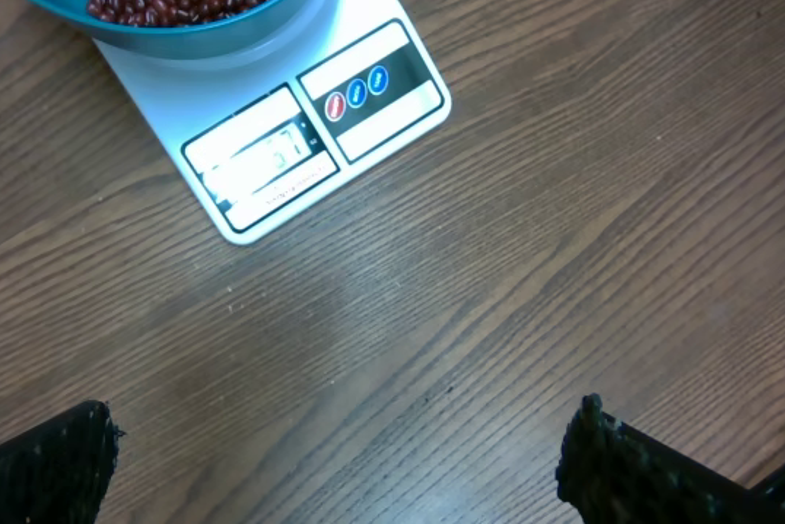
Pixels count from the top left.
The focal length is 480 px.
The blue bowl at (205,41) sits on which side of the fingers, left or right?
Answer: left
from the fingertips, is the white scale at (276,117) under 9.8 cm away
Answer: No
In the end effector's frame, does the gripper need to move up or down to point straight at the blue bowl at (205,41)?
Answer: up
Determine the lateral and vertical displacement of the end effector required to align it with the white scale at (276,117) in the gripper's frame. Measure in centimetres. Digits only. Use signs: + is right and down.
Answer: [-3.8, -3.0]
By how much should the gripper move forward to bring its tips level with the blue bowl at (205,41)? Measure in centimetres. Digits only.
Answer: 15.4
